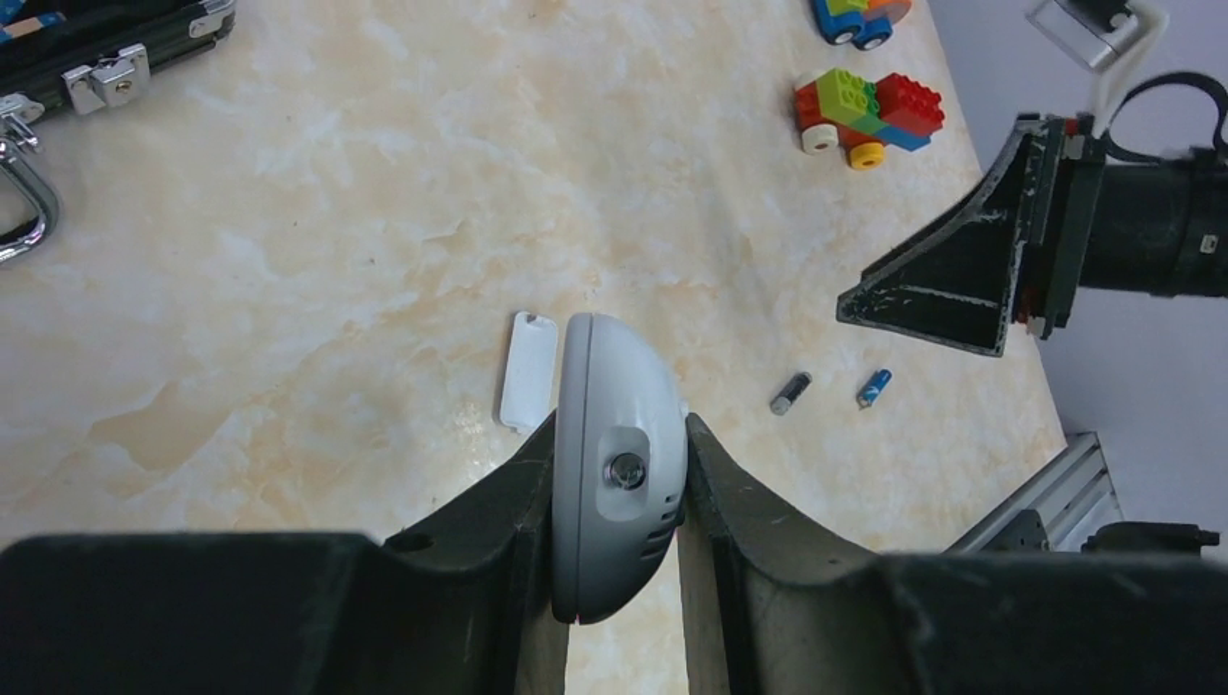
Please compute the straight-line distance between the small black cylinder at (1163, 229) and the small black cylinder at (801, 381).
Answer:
The distance separating the small black cylinder at (1163, 229) and the small black cylinder at (801, 381) is roughly 22.2 cm.
